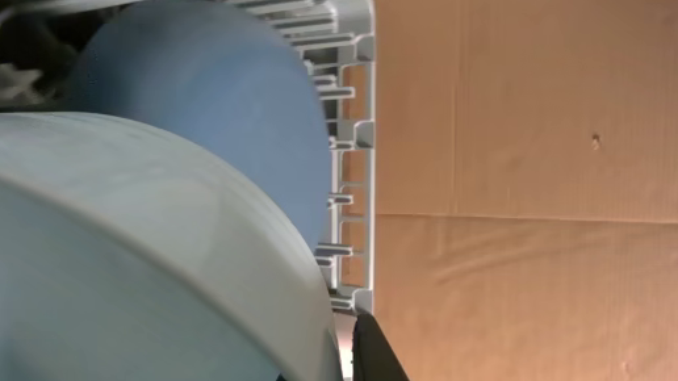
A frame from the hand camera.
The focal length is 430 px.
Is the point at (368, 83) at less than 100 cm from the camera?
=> Yes
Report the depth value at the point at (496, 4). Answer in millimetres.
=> Approx. 627 mm
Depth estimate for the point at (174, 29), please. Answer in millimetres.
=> Approx. 198 mm
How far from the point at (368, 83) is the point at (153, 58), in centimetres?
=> Approx. 31.0 cm
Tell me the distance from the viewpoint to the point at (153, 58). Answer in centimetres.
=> Approx. 18.9 cm
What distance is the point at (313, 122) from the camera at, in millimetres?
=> Approx. 278 mm
